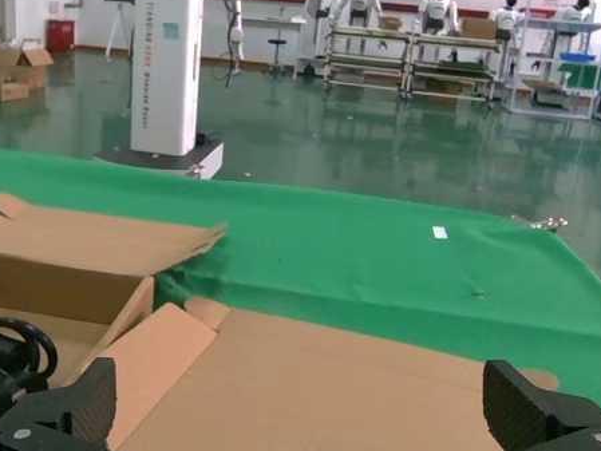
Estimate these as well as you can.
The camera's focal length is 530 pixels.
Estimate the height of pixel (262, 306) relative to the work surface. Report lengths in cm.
Its height is 0.0 centimeters.
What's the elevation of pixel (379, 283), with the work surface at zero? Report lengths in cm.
Its height is 0.0 centimeters.
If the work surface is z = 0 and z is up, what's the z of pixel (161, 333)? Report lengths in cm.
Its height is 3.7 centimeters.
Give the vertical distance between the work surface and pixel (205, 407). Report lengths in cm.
It's 2.4 centimeters up.
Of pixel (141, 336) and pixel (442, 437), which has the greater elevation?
Pixel (141, 336) is higher.
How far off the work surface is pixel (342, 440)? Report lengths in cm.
It's 1.9 centimeters up.
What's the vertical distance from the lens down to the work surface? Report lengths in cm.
It's 28.1 centimeters up.
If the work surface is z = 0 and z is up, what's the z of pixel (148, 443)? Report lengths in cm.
It's 3.3 centimeters up.
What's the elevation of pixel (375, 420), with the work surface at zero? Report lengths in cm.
It's 1.5 centimeters up.
